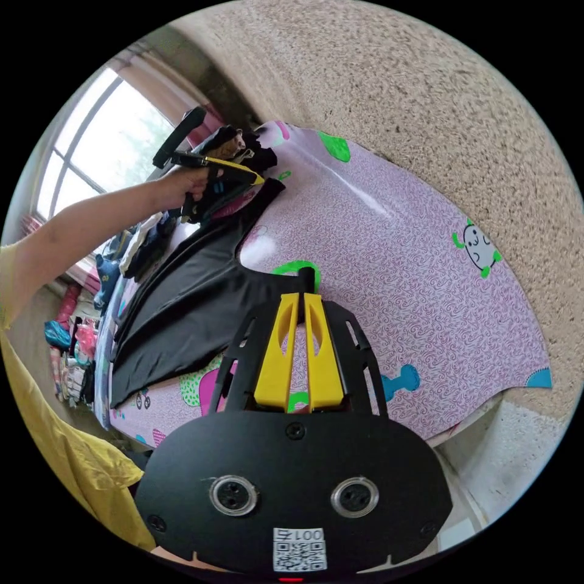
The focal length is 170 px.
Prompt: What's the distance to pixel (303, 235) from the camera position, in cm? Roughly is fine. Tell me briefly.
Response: Looks like 33cm.

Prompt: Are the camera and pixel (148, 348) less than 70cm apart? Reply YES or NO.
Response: YES

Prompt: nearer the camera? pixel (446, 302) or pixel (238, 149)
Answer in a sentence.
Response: It's pixel (446, 302).

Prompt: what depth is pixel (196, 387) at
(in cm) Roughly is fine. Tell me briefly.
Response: Depth: 29cm.

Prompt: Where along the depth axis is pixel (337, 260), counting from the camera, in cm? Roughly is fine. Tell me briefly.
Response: 28cm.

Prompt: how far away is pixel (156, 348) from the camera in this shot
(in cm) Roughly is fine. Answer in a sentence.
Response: I'd estimate 38cm.

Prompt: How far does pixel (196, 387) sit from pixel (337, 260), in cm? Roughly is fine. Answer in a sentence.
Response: It comes to 37cm.

